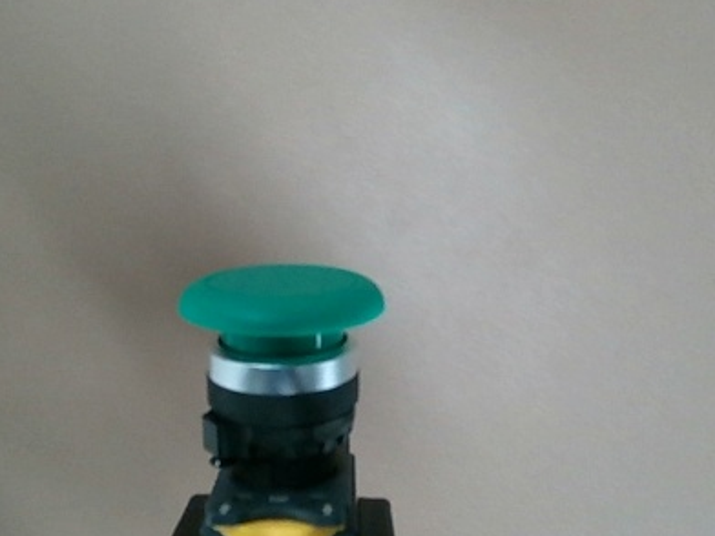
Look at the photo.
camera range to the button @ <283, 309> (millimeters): 120
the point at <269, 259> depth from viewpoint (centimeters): 34.5
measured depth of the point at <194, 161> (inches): 13.3
